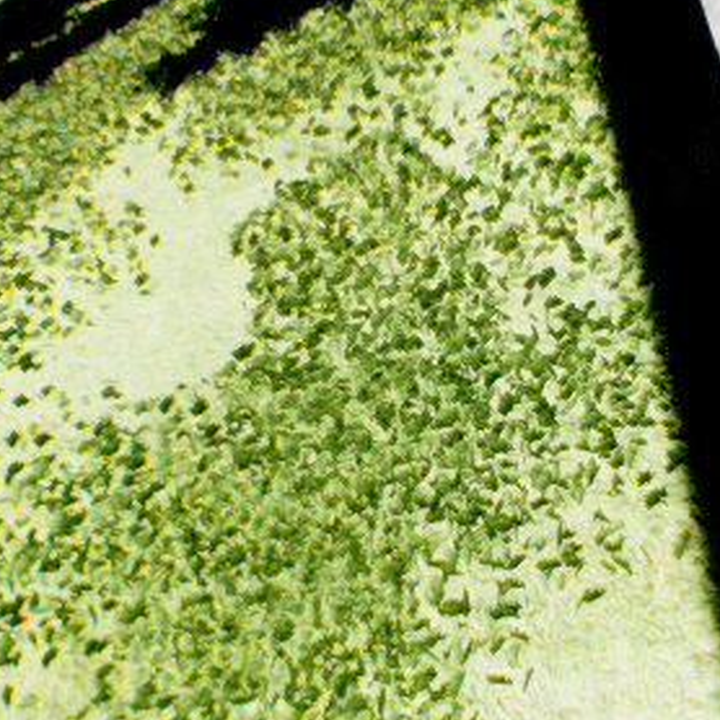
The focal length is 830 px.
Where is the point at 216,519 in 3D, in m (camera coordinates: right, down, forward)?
(-0.70, 0.81, 4.33)

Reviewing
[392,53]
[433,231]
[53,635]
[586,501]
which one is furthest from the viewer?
[392,53]

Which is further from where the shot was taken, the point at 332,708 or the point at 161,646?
the point at 161,646

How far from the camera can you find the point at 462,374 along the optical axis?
4108 millimetres

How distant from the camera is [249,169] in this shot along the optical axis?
6849mm

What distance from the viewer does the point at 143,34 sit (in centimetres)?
1088

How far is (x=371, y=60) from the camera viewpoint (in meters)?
6.99

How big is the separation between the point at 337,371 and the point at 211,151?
11.9 feet

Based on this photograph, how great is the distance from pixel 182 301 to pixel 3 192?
3822mm

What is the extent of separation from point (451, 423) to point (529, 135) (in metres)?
2.16

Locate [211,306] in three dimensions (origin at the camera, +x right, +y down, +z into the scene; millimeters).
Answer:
(-953, -351, 5746)

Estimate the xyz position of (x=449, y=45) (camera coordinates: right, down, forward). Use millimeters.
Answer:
(742, -2509, 6618)

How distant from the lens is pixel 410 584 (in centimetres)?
349

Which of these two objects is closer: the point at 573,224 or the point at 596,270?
the point at 596,270

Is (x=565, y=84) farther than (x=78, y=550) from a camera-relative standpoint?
Yes

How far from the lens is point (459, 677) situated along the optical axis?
3.17 meters

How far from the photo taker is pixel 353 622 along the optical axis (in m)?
3.51

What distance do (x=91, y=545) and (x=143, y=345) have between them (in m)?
1.61

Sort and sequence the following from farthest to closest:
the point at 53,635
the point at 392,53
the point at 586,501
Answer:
the point at 392,53
the point at 53,635
the point at 586,501

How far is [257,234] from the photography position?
19.6ft

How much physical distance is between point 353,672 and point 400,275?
234cm

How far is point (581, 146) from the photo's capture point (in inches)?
191

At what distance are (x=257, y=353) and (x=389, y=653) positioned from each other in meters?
2.28
